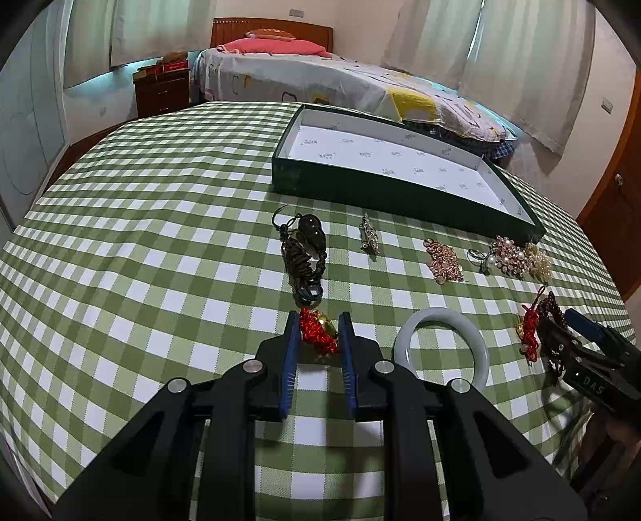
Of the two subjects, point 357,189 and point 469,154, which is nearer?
point 357,189

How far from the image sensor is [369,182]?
0.20 m

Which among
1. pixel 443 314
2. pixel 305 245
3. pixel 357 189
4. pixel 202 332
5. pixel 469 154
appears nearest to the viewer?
pixel 202 332

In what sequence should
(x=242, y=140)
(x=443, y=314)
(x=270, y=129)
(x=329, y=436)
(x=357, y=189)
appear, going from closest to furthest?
(x=329, y=436)
(x=443, y=314)
(x=357, y=189)
(x=242, y=140)
(x=270, y=129)

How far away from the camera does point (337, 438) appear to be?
97 millimetres

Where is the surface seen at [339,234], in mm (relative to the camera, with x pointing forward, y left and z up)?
(191, -14, 20)

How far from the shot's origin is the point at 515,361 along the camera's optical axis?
5.25 inches

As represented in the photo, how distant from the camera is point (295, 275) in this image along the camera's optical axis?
152 mm

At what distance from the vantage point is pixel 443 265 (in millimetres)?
184

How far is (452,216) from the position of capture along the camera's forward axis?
8.58 inches

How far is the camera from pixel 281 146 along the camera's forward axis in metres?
0.22

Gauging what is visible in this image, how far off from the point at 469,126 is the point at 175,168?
1.06 meters

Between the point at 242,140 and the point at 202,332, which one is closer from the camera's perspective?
the point at 202,332

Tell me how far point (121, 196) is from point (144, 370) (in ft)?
0.61

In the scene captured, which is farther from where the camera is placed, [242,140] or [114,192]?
[242,140]

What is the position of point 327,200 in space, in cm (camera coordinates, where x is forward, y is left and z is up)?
(21.7, -0.6, 5.4)

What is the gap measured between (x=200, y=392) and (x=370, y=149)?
341mm

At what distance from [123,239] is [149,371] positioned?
0.11 meters

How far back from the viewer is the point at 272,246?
17.2cm

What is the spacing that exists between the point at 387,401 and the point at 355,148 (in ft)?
1.03

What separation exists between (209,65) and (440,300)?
2.00 metres

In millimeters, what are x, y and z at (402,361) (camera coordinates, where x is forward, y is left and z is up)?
(123, -45, -55)

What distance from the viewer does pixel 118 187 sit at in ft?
0.64
